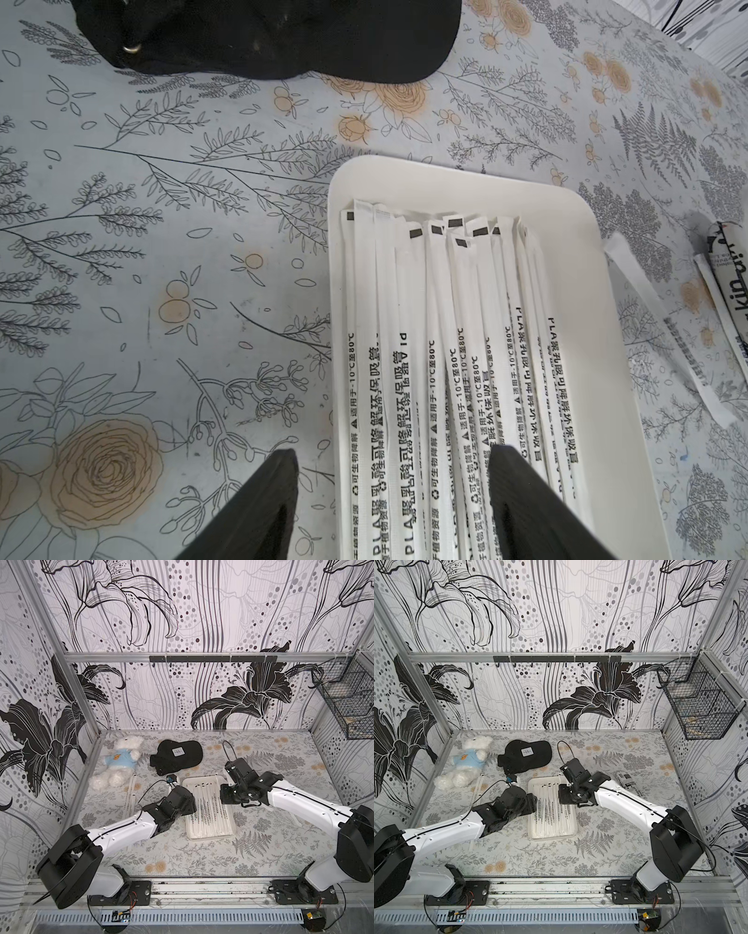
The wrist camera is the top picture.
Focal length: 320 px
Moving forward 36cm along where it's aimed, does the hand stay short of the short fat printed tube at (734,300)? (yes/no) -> no
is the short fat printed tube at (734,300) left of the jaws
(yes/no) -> no
